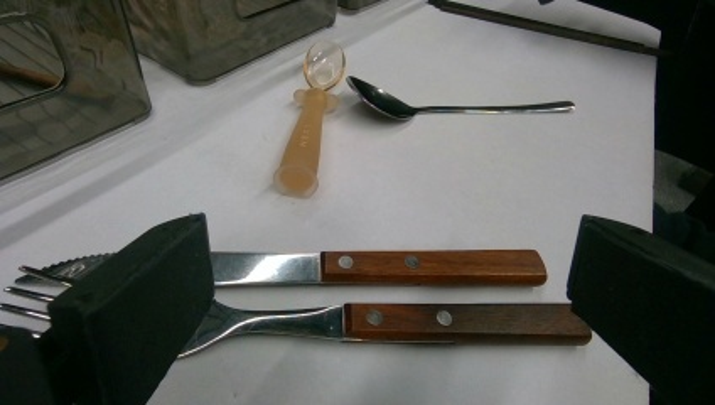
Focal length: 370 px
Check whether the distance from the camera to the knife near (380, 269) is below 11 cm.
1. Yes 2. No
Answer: 2
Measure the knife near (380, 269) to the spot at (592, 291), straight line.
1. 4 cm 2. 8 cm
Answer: 2
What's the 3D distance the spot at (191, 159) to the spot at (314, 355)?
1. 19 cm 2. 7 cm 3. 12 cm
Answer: 3
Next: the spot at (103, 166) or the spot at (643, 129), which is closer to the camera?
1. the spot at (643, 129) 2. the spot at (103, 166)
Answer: 2
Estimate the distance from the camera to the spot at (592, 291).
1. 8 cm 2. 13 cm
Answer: 1
